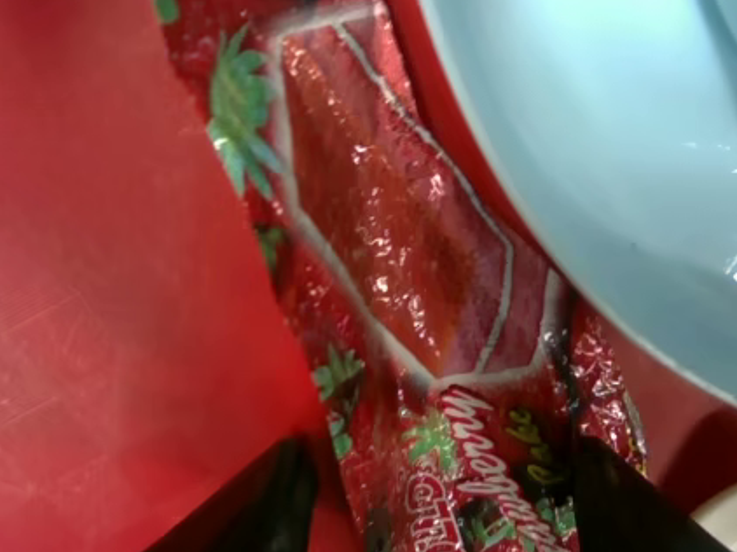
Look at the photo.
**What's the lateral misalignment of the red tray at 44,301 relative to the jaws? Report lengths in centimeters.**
6.0 centimeters to the left

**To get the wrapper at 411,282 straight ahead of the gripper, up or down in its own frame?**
Up

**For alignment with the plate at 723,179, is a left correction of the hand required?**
No

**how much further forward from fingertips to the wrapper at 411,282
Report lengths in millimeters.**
About 6 millimeters

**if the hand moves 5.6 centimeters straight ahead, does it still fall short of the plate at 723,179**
No

